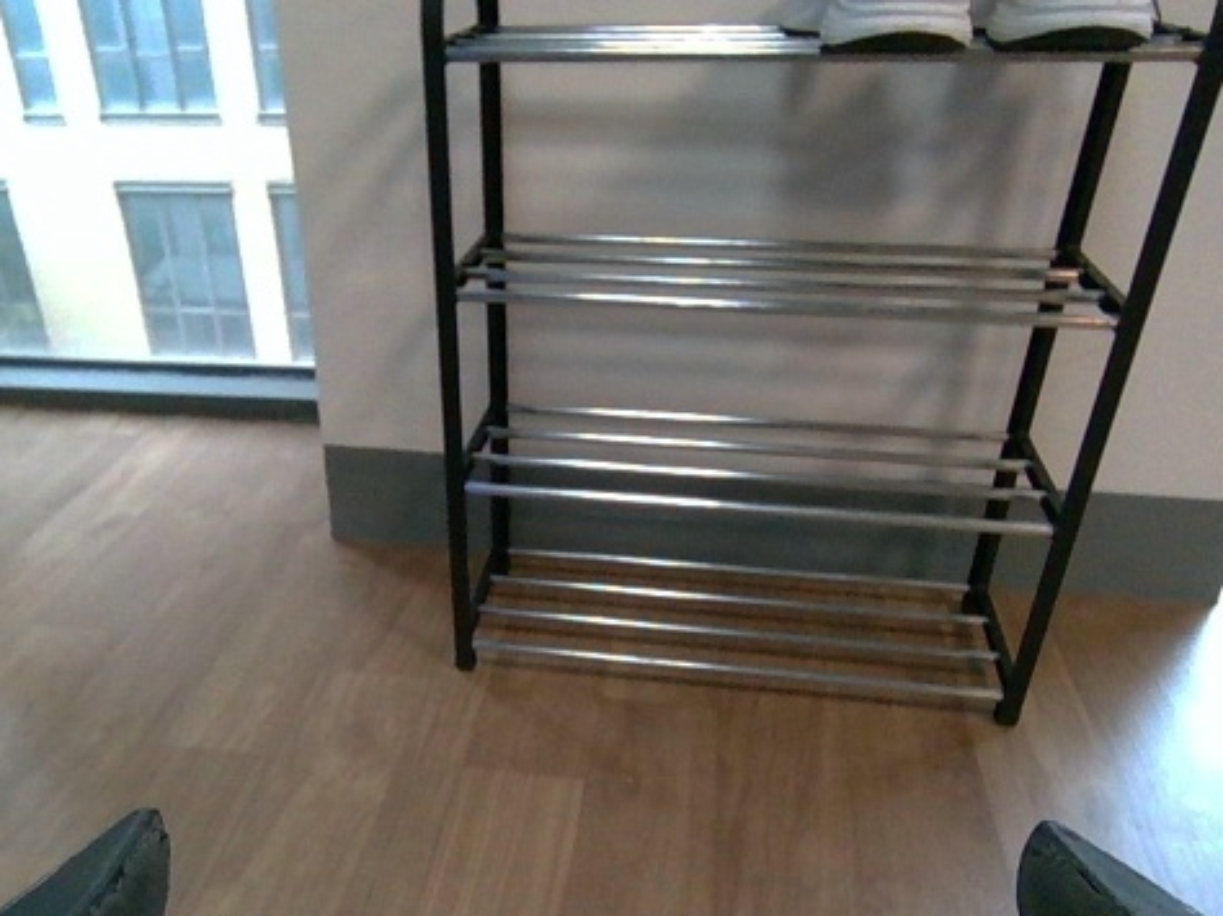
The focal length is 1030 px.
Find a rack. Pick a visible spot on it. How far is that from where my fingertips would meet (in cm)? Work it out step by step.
Where the fingertips would meet: pixel (592, 847), depth ≈ 10.0 cm
Rack: pixel (891, 636), depth ≈ 101.9 cm
Ahead = object depth − fingertip depth = 101.9 − 10.0 = 91.9 cm
Right of the fingertips ≈ 36.9 cm
Down from the fingertips ≈ -0.3 cm
Total distance = √(ahead² + right² + down²) = √(91.9² + 36.9² + (-0.3)²) = 99.0 cm
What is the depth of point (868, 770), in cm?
84.9
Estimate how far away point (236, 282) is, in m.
1.57
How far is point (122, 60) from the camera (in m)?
1.44
